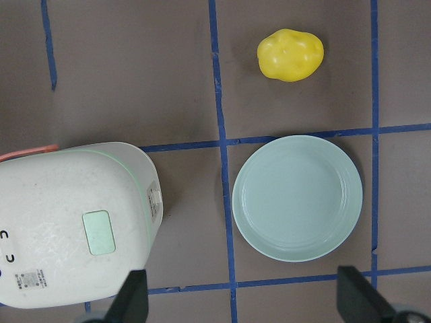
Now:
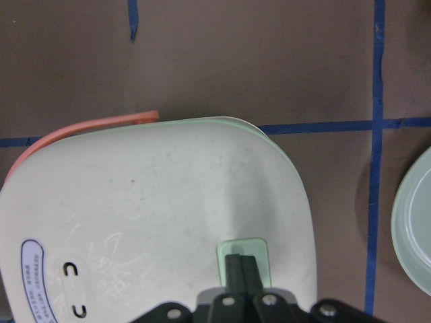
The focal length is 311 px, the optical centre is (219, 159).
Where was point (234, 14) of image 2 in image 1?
[123, 73]
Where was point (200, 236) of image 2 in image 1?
[72, 211]
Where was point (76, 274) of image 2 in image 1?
[7, 237]
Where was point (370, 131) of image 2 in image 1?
[219, 147]
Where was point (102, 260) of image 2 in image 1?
[21, 228]
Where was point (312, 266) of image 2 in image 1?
[138, 224]
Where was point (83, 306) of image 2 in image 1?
[12, 255]
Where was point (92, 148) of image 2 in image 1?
[14, 168]
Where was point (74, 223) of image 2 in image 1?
[4, 208]
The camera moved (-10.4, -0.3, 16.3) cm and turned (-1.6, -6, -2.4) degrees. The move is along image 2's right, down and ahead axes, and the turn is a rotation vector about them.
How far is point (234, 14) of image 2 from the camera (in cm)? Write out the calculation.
In image 1: (123, 73)
Lens distortion: small
Corrected for the turn = (123, 73) rotated by (1.6, 6, 2.4) degrees = (161, 63)
Parallax in x = 161 - 234 = -73 px
Pixels from centre = 161 - 219 = -58 px
Depth = (focal length * move right - pixels from centre * move ahead) / parallax = (311 * (-10.4) - (-58) * 16.3) / (-73) = (-3234.4 - (-945.4)) / (-73) = -2289 / (-73) = 31.4 cm
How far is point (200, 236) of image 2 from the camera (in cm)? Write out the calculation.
In image 1: (72, 211)
Lens distortion: small
Corrected for the turn = (72, 211) rotated by (1.6, 6, 2.4) degrees = (109, 195)
Parallax in x = 109 - 200 = -91 px
Pixels from centre = 109 - 219 = -110 px
Depth = (focal length * move right - pixels from centre * move ahead) / parallax = (311 * (-10.4) - (-110) * 16.3) / (-91) = (-3234.4 - (-1793)) / (-91) = -1441.4 / (-91) = 15.8 cm
